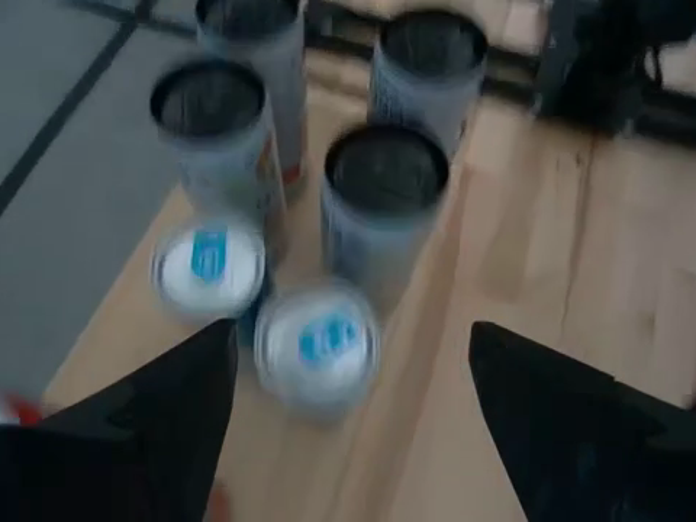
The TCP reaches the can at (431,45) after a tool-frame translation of 0.044 m to the right, 0.080 m up and 0.165 m forward.
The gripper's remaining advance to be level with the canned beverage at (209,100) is 0.135 m.
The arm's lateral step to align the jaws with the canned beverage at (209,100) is 0.064 m to the left.
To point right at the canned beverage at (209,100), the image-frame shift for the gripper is up.
